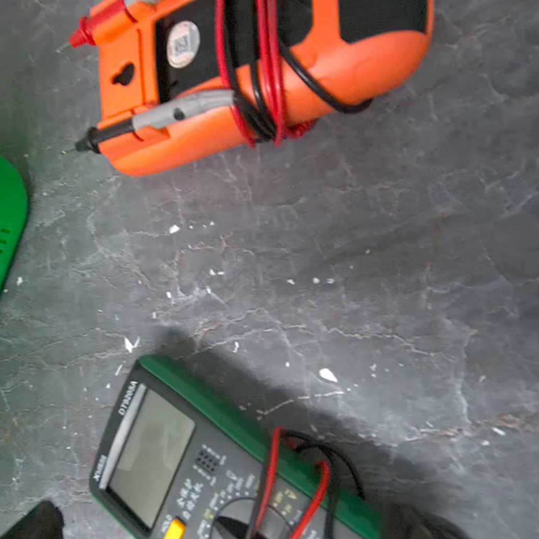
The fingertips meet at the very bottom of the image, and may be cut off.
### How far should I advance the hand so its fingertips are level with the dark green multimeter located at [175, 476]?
approximately 0.065 metres

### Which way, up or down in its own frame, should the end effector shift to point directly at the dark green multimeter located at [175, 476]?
down

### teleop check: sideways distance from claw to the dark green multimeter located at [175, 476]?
left by 0.029 metres

